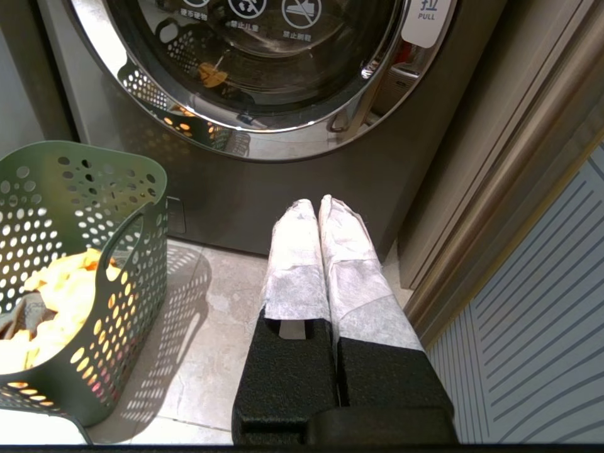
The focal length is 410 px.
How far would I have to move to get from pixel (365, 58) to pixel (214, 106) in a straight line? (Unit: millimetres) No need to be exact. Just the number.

249

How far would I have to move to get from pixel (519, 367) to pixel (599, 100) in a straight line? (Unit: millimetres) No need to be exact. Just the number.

187

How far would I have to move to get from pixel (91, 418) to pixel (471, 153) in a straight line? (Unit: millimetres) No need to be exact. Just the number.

726

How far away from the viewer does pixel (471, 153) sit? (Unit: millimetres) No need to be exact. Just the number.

670

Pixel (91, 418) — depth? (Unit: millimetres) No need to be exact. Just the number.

607

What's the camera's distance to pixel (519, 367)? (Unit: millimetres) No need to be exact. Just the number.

305

